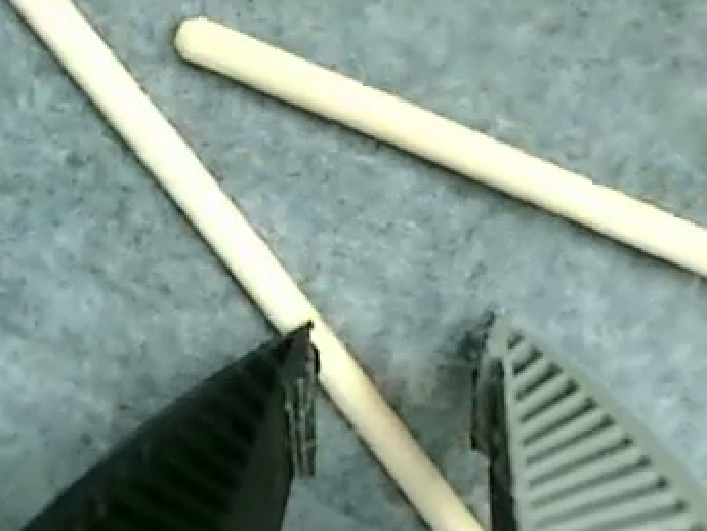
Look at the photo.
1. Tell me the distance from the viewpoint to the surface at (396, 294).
15 cm.
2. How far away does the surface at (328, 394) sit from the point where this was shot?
15 cm.
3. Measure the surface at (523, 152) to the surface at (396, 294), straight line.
3 cm.
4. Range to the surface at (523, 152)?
14 cm.
